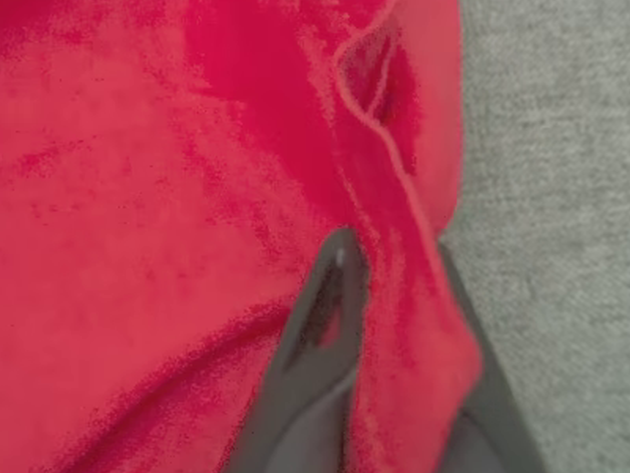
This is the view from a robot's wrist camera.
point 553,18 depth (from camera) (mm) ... 129
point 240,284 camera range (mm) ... 111
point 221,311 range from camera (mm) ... 110
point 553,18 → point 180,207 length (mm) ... 70
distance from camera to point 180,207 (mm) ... 118
